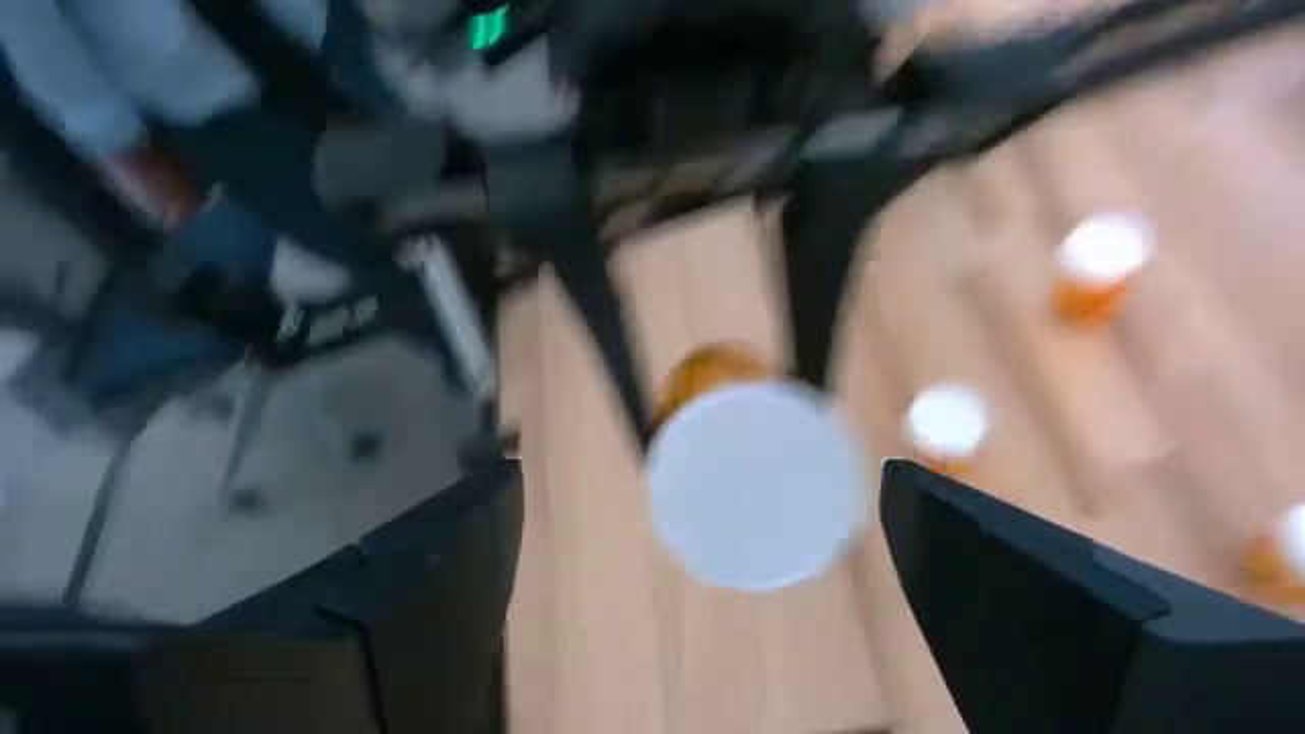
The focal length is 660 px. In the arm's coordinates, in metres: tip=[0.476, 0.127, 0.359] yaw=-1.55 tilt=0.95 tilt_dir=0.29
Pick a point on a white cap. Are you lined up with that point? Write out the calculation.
White cap: at (755, 484)
Spot straight below the gripper: (762, 546)
Error right in the image: about 0.001 m
Error up in the image: about 0.011 m
Image right, in the arm's axes = (cos(yaw), sin(yaw)) = (cos(-1.55), sin(-1.55)) = (0.021, -1.000)
Image up, in the arm's axes = (-sin(yaw), cos(yaw)) = (1.000, 0.021)
Move = error right * image right + error up * image up = 0.001 * (0.021, -1.000) + 0.011 * (1.000, 0.021) = (0.011, -0.001) m
New position = tip + move = (0.476, 0.127) + (0.011, -0.001) = (0.487, 0.126) m
Length of the move = sqrt(0.011^2 + (-0.001)^2) = 0.011 m
Lined up (within 0.02 m)? 0.011 < 0.02, so yes
